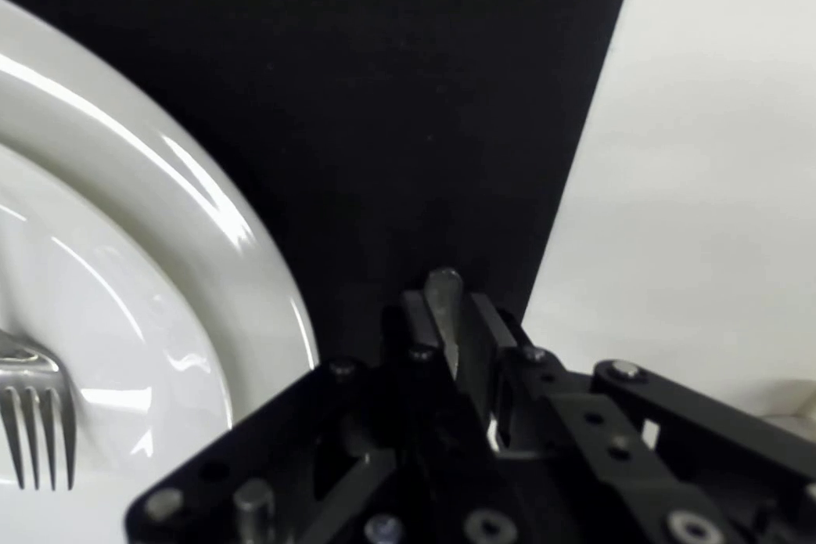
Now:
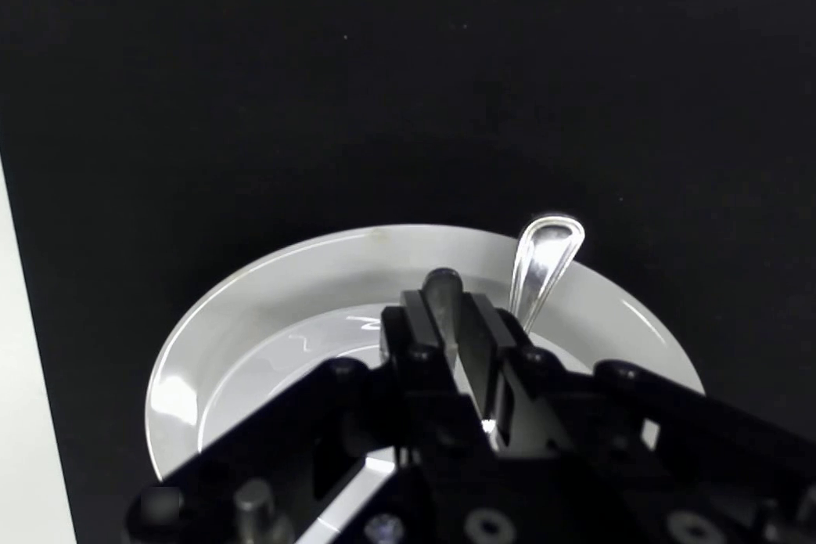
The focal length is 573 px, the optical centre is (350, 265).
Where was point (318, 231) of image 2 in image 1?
out of view
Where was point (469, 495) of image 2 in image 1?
on the gripper
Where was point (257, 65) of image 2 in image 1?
out of view
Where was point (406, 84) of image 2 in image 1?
out of view
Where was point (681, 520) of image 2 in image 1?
on the gripper
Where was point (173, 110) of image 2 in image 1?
out of view
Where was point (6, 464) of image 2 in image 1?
out of view
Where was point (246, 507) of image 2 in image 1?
on the gripper
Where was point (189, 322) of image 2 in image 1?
out of view
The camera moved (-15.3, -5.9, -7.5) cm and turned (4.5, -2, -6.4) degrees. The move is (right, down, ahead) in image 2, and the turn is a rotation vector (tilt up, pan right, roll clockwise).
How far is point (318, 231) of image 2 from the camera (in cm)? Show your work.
Match in image 1: out of view, so can't triangulate
Depth ≈ 23.0 cm
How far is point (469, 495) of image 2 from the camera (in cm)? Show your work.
Match in image 1: it moves with the camera, so can't triangulate
Depth ≈ 8.1 cm
